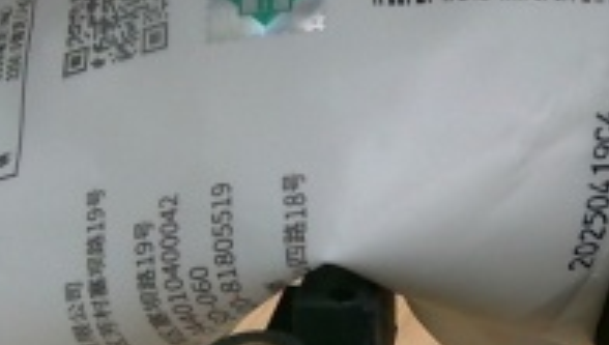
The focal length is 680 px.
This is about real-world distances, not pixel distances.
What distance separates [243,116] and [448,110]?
29mm

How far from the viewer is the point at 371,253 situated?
81 millimetres

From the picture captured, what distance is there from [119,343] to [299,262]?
1.53 inches

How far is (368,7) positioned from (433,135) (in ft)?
0.06

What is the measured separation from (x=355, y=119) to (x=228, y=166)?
0.02 metres

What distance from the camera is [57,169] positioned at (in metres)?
0.11

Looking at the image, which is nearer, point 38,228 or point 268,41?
point 268,41

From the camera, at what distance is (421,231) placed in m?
0.08

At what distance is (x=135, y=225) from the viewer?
103 millimetres

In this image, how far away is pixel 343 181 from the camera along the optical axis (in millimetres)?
82

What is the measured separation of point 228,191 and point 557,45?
0.151 ft

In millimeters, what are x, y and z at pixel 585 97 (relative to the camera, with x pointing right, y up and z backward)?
(34, 9, -77)

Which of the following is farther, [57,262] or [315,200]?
[57,262]

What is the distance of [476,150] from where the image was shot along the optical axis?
0.08 m

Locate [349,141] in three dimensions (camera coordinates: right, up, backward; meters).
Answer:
(0.006, 0.004, -0.083)

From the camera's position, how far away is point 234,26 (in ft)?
0.30

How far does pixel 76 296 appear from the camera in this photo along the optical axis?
10.5 cm

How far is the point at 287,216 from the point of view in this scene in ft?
0.27

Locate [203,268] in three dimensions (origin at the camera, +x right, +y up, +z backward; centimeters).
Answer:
(-1.2, -1.2, -8.9)
